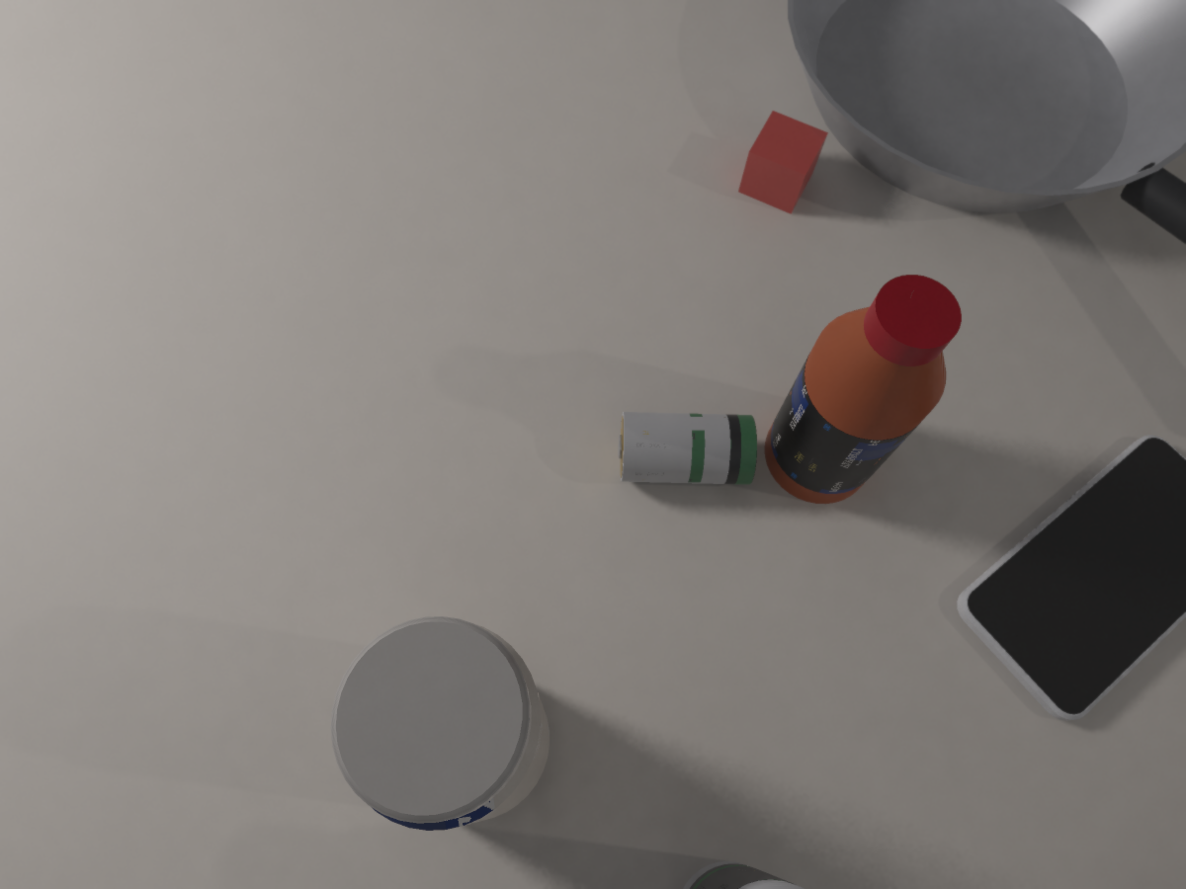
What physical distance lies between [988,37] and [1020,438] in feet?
0.882

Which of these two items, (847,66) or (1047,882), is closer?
(1047,882)

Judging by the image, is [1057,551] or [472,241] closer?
[1057,551]

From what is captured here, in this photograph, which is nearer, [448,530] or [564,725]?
[564,725]

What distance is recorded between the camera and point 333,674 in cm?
37.4

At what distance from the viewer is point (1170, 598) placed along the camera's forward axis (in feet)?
1.266

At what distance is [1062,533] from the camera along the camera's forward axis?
1.302 ft

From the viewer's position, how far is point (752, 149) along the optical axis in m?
0.450

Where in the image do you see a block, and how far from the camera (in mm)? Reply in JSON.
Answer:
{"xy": [782, 161], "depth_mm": 447}

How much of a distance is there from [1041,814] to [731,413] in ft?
0.722

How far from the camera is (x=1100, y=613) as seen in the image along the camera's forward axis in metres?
0.383

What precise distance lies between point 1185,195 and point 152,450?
20.72 inches

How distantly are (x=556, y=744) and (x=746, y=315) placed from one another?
0.235 m

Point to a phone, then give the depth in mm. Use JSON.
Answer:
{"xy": [1090, 583], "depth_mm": 388}

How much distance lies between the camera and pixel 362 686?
0.816 feet

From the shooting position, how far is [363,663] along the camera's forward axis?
0.251 meters

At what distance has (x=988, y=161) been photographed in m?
0.486

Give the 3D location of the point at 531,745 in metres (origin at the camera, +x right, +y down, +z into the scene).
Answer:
(-0.019, 0.092, 0.261)

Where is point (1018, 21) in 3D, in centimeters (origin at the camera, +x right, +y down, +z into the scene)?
(26.5, -26.4, 52.9)
